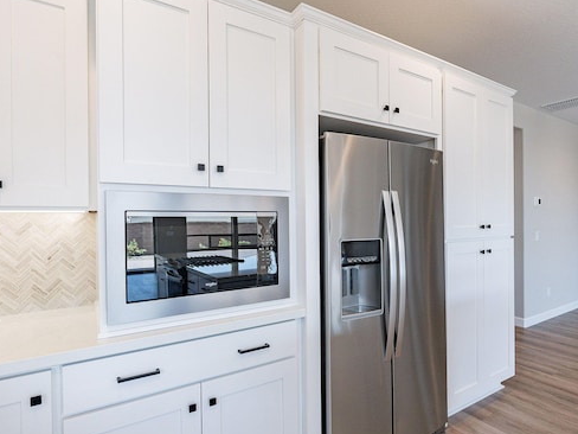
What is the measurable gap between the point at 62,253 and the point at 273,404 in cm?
132

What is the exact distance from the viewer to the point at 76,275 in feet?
6.13

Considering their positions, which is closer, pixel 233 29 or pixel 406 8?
pixel 233 29

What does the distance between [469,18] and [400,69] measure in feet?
2.70

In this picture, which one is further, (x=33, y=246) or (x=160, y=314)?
(x=33, y=246)

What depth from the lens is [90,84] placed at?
1.60 meters

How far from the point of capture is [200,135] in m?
1.57

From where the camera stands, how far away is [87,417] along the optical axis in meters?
1.25

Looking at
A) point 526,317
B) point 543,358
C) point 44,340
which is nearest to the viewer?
point 44,340

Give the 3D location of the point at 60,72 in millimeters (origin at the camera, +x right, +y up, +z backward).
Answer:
(-965, 607, -1526)

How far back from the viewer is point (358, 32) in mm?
1906

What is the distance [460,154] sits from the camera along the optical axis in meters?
2.40

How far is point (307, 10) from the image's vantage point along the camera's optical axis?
5.69 feet

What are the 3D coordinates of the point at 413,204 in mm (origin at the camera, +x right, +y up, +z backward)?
(725, 69, -2019)

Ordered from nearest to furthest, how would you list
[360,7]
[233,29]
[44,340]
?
1. [44,340]
2. [233,29]
3. [360,7]

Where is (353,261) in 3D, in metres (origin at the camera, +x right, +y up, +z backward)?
(0.35, -0.24, -1.87)

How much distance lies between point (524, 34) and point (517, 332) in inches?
131

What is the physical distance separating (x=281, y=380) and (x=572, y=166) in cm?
575

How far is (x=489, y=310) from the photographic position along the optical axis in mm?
2603

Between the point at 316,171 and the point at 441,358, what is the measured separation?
143 centimetres

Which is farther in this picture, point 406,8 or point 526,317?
point 526,317

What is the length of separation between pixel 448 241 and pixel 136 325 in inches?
75.9

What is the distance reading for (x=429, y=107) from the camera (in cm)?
223
